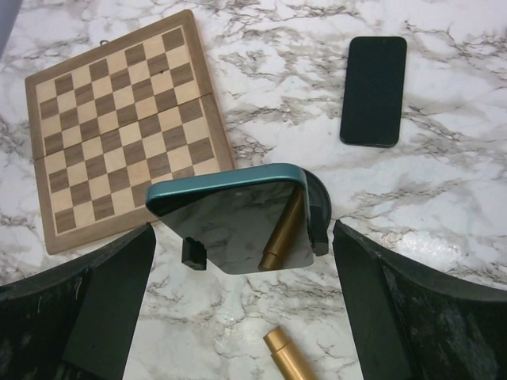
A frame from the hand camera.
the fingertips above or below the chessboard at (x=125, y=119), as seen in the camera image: below
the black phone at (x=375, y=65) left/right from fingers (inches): right: 6
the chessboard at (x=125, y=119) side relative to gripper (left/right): left
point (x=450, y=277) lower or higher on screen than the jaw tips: lower
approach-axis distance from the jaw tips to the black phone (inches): 12
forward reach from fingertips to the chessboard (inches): 11
